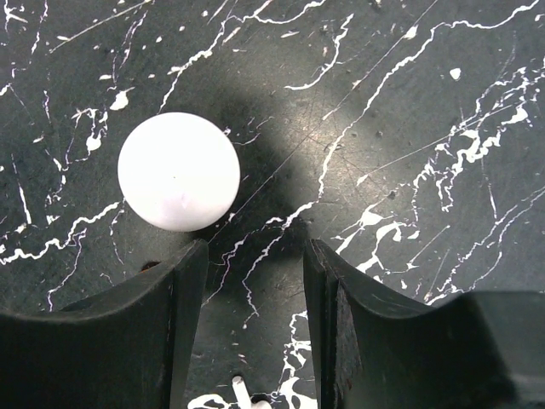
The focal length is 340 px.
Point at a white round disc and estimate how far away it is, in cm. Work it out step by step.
Pixel: (179, 168)
Endpoints: (118, 172), (239, 172)
Size in the image = 239 − 118 = 121 px
Actual size ≈ 4.8 cm
Distance from the camera = focal length × actual size / size in the image = 340 × 4.8 / 121 = 13.5 cm
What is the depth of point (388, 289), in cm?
8.8
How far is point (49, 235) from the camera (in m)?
0.156
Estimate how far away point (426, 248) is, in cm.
16.6
